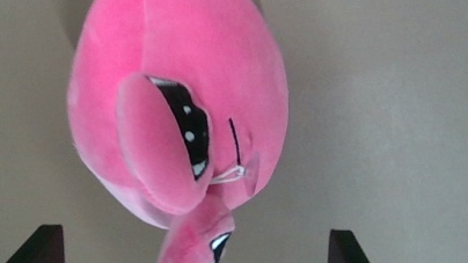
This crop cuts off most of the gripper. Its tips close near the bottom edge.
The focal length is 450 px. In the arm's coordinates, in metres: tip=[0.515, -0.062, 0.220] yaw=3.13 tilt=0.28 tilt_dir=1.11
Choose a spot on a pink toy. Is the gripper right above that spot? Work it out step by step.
Pink toy: at (178, 93)
Going straight down, the gripper lands at: (216, 182)
Error right in the image ≈ -0.013 m
Error up in the image ≈ 0.048 m
Image right, in the arm's axes = (cos(yaw), sin(yaw)) = (cos(3.13), sin(3.13)) = (-1.000, 0.012)
Image up, in the arm's axes = (-sin(yaw), cos(yaw)) = (-0.012, -1.000)
Move = error right × image right + error up × image up = -0.013 × (-1.000, 0.012) + 0.048 × (-0.012, -1.000) = (0.012, -0.048) m
Target = tip + move = (0.515, -0.062) + (0.012, -0.048) = (0.527, -0.110) m
Length of the move = √(0.012² + (-0.048)²) = 0.049 m
Lined up (within 0.02 m)? 0.049 ≥ 0.02, so no
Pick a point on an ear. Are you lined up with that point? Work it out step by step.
Ear: at (199, 233)
Going straight down, the gripper lands at: (216, 182)
Error right in the image ≈ -0.006 m
Error up in the image ≈ -0.020 m
Image right, in the arm's axes = (cos(yaw), sin(yaw)) = (cos(3.13), sin(3.13)) = (-1.000, 0.012)
Image up, in the arm's axes = (-sin(yaw), cos(yaw)) = (-0.012, -1.000)
Move = error right × image right + error up × image up = -0.006 × (-1.000, 0.012) + (-0.020) × (-0.012, -1.000) = (0.006, 0.020) m
Target = tip + move = (0.515, -0.062) + (0.006, 0.020) = (0.521, -0.042) m
Length of the move = √(0.006² + 0.020²) = 0.021 m
Lined up (within 0.02 m)? 0.021 ≥ 0.02, so no
